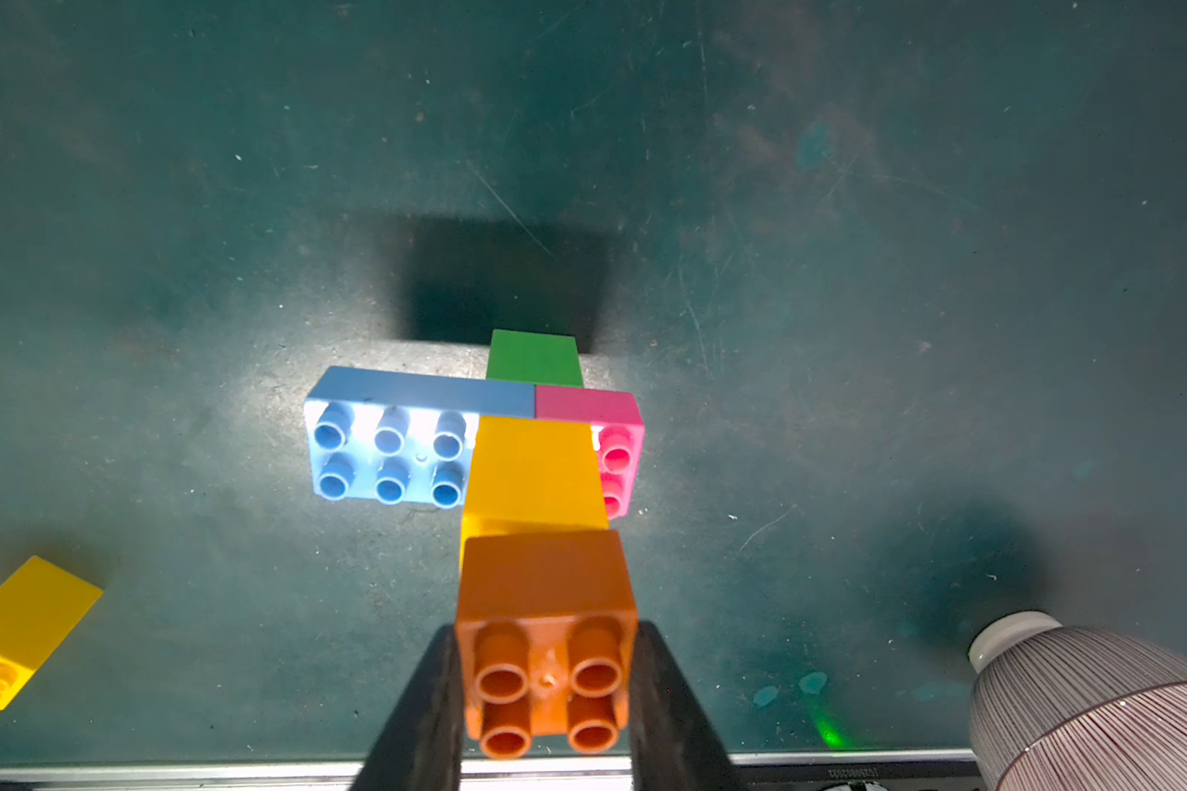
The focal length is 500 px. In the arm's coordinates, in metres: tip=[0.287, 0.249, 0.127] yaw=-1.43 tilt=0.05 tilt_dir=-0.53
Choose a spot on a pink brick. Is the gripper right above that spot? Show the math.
Pink brick: pixel (607, 410)
Spot straight below the gripper: (533, 657)
Offset right in the picture ≈ 0.024 m
Offset up in the picture ≈ 0.018 m
Picture right, in the arm's axes = (cos(yaw), sin(yaw)) = (cos(-1.43), sin(-1.43)) = (0.140, -0.990)
Picture up, in the arm's axes = (-sin(yaw), cos(yaw)) = (0.990, 0.140)
Move = offset right × picture right + offset up × picture up = 0.024 × (0.140, -0.990) + 0.018 × (0.990, 0.140) = (0.021, -0.021) m
New position = tip + move = (0.287, 0.249) + (0.021, -0.021) = (0.308, 0.228) m
Length of the move = √(0.021² + (-0.021)²) = 0.030 m
Lined up (within 0.02 m)? 0.030 ≥ 0.02, so no
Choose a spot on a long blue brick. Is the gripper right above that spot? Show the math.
Long blue brick: pixel (391, 425)
Spot straight below the gripper: (533, 657)
Offset right in the picture ≈ -0.037 m
Offset up in the picture ≈ 0.017 m
Picture right, in the arm's axes = (cos(yaw), sin(yaw)) = (cos(-1.43), sin(-1.43)) = (0.140, -0.990)
Picture up, in the arm's axes = (-sin(yaw), cos(yaw)) = (0.990, 0.140)
Move = offset right × picture right + offset up × picture up = -0.037 × (0.140, -0.990) + 0.017 × (0.990, 0.140) = (0.012, 0.039) m
New position = tip + move = (0.287, 0.249) + (0.012, 0.039) = (0.299, 0.288) m
Length of the move = √(0.012² + 0.039²) = 0.041 m
Lined up (within 0.02 m)? 0.041 ≥ 0.02, so no
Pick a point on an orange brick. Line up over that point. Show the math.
Orange brick: pixel (548, 618)
Spot straight below the gripper: (533, 657)
Offset right in the picture ≈ 0.003 m
Offset up in the picture ≈ 0.016 m
Picture right, in the arm's axes = (cos(yaw), sin(yaw)) = (cos(-1.43), sin(-1.43)) = (0.140, -0.990)
Picture up, in the arm's axes = (-sin(yaw), cos(yaw)) = (0.990, 0.140)
Move = offset right × picture right + offset up × picture up = 0.003 × (0.140, -0.990) + 0.016 × (0.990, 0.140) = (0.016, -0.001) m
New position = tip + move = (0.287, 0.249) + (0.016, -0.001) = (0.303, 0.248) m
Length of the move = √(0.016² + (-0.001)²) = 0.016 m
Lined up before the move (within 0.02 m)? 0.016 < 0.02, so yes
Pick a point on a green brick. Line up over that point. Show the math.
Green brick: pixel (529, 357)
Spot straight below the gripper: (533, 657)
Offset right in the picture ≈ 0.002 m
Offset up in the picture ≈ 0.021 m
Picture right, in the arm's axes = (cos(yaw), sin(yaw)) = (cos(-1.43), sin(-1.43)) = (0.140, -0.990)
Picture up, in the arm's axes = (-sin(yaw), cos(yaw)) = (0.990, 0.140)
Move = offset right × picture right + offset up × picture up = 0.002 × (0.140, -0.990) + 0.021 × (0.990, 0.140) = (0.021, 0.001) m
New position = tip + move = (0.287, 0.249) + (0.021, 0.001) = (0.308, 0.250) m
Length of the move = √(0.021² + 0.001²) = 0.021 m
Lined up before the move (within 0.02 m)? 0.021 ≥ 0.02, so no
